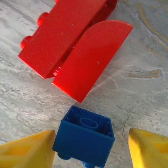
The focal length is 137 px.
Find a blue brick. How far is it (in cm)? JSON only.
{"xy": [85, 138], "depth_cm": 7.3}
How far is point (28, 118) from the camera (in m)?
0.108
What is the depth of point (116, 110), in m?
0.104
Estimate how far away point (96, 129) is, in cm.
8.3
